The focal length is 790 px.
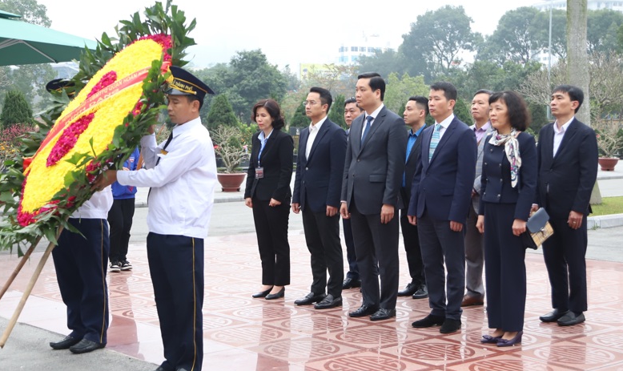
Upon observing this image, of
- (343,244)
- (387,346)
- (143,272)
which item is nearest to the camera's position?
(387,346)

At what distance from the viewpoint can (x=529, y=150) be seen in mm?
5687

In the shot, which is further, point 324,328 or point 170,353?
point 324,328

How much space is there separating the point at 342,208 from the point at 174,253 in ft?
7.29

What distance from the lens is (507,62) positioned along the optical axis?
58.5 meters

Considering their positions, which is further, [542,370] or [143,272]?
[143,272]

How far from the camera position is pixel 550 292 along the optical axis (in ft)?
25.0

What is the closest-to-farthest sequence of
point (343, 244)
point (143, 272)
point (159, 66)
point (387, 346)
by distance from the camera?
point (159, 66) → point (387, 346) → point (143, 272) → point (343, 244)

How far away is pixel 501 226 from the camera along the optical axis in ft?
18.7

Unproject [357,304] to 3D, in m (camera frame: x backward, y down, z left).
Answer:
(-7.24, 1.08, -0.42)

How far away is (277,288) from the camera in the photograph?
749 cm

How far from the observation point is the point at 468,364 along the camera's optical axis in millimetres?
5144

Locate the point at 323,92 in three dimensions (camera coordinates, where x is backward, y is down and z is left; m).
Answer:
(-7.21, -0.85, -0.11)

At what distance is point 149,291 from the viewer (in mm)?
7773

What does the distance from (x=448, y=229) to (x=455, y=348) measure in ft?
3.15

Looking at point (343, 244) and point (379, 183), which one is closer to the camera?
point (379, 183)

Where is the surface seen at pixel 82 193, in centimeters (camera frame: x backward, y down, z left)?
(-465, 5, 133)

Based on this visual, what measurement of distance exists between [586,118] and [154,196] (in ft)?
34.8

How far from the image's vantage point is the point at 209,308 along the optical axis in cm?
701

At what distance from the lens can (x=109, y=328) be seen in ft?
20.6

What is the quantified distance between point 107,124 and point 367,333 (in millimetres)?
2606

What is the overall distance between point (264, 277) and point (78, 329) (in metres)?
2.29

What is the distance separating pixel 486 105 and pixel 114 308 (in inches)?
146
